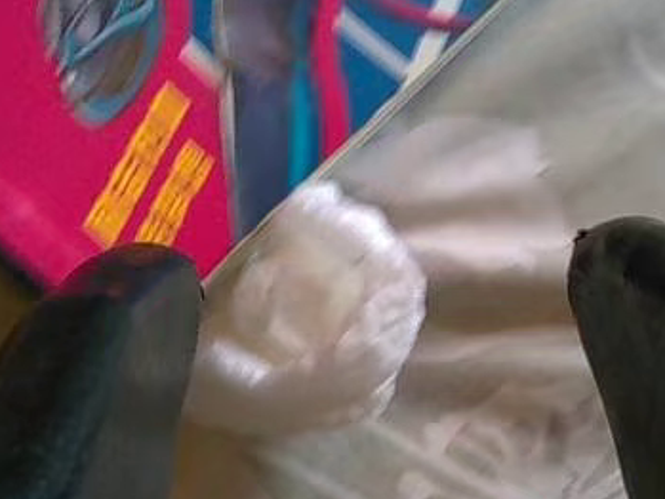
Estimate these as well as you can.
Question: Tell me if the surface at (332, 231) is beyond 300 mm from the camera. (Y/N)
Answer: N

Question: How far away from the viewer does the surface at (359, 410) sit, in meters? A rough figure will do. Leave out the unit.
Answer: 0.13

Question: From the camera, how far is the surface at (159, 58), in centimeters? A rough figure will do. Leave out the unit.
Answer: 13

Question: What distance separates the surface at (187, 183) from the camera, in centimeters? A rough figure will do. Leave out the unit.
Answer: 13

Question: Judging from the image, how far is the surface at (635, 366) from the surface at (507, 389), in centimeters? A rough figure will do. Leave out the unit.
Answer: 6

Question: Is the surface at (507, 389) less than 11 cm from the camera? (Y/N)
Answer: N

